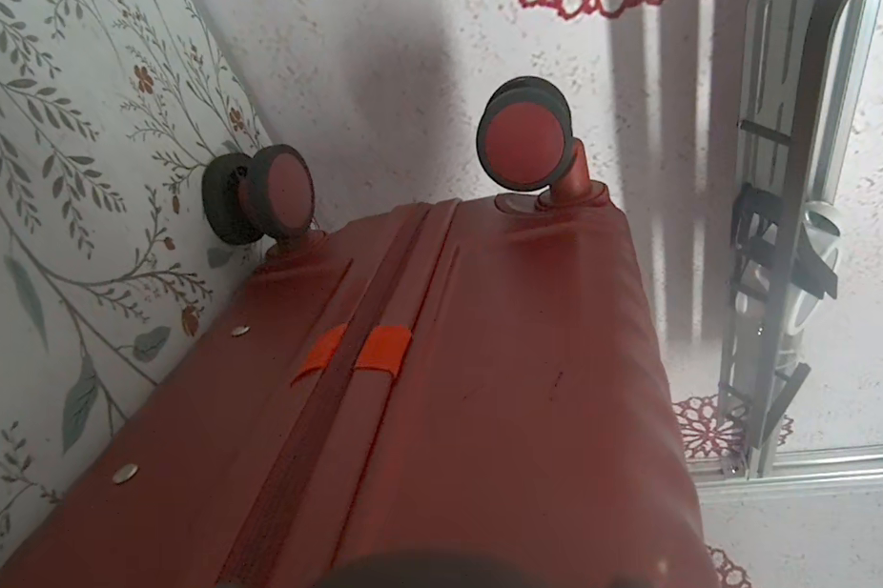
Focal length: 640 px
**Question:** I'm curious how long the red-and-black caster wheel at (258, 188) is. I need it in meters. Just the number.
**Answer:** 0.067

